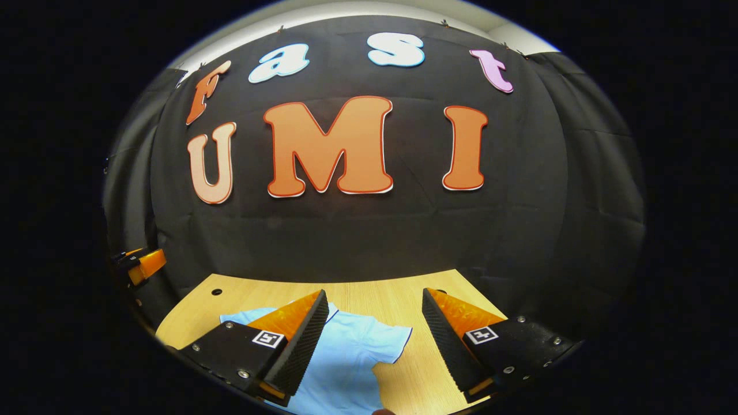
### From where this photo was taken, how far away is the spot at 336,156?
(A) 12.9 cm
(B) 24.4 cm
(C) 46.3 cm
C

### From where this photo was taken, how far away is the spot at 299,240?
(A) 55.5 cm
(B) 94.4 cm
A

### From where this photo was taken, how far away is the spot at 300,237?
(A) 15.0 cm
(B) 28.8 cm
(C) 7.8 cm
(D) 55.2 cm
D

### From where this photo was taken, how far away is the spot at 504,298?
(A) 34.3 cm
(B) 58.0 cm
B

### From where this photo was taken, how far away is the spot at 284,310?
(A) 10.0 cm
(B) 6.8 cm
A

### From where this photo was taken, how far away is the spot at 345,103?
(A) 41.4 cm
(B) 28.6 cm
A

